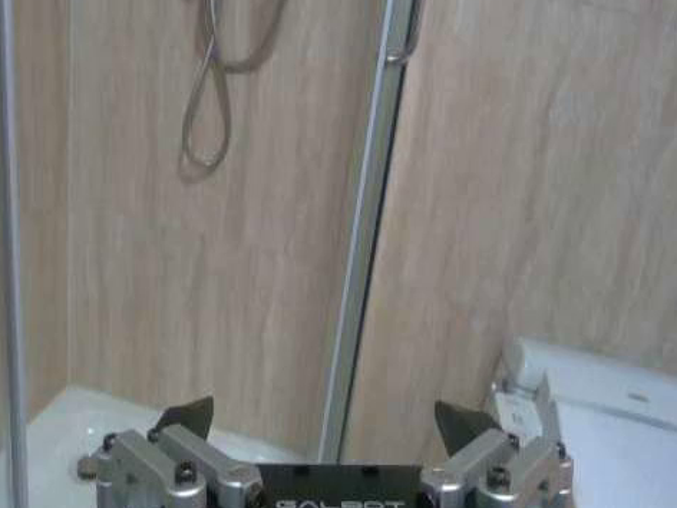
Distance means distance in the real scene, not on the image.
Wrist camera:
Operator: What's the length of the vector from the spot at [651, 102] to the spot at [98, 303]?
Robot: 156 centimetres
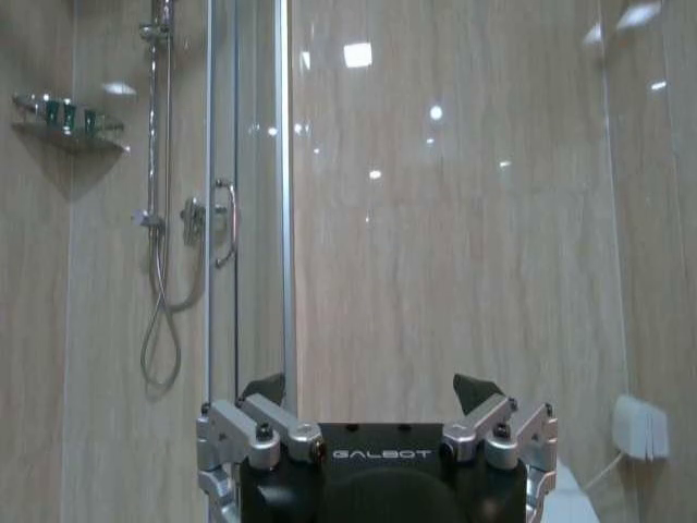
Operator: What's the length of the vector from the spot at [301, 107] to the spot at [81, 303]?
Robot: 102 centimetres
